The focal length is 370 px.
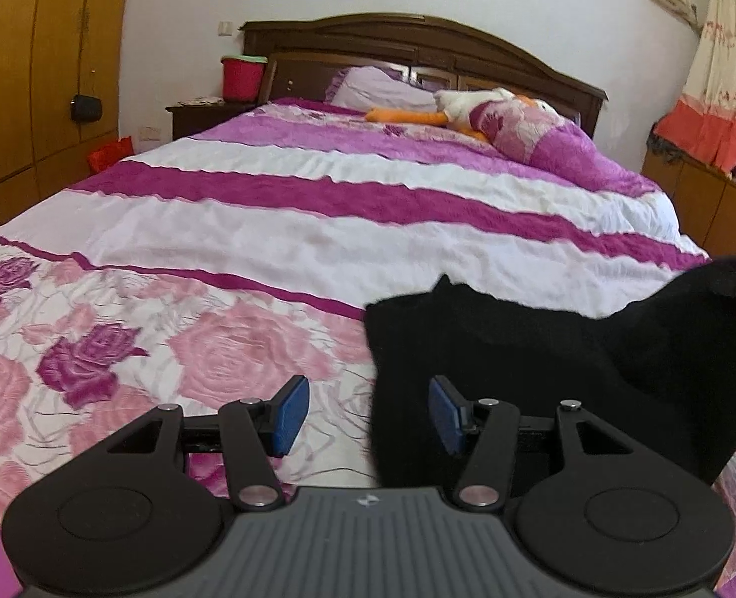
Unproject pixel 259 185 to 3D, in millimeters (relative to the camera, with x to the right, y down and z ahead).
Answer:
(-182, -191, 595)

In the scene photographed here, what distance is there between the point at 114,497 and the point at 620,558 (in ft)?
0.284

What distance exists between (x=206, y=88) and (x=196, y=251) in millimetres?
2106

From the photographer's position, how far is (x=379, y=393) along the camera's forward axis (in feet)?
0.777

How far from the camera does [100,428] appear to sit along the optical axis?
0.587 ft

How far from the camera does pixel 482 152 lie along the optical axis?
3.539 feet

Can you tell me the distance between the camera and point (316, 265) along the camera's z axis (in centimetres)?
37.1

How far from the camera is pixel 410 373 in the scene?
10.27 inches

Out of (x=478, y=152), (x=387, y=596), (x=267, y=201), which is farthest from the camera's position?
(x=478, y=152)

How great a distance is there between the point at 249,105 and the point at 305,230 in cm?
159.7

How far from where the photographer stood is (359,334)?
30.3cm

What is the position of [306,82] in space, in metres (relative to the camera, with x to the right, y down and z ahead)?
(-0.326, -1.140, 1.727)

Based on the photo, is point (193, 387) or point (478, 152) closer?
point (193, 387)

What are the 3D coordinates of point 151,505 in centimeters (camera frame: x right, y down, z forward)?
(-3.8, 3.7, 5.1)

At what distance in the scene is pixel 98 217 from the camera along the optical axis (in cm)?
42.7

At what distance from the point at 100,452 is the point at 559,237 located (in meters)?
0.613

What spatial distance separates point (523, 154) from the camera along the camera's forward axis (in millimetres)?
1035

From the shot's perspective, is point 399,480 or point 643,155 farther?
point 643,155

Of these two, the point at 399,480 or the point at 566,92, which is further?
the point at 566,92

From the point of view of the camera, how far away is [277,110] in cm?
140.1

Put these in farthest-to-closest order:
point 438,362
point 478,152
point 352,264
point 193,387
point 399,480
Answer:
point 478,152 → point 352,264 → point 438,362 → point 193,387 → point 399,480

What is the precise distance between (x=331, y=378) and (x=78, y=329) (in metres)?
0.221

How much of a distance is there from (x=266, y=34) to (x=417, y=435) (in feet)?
7.250
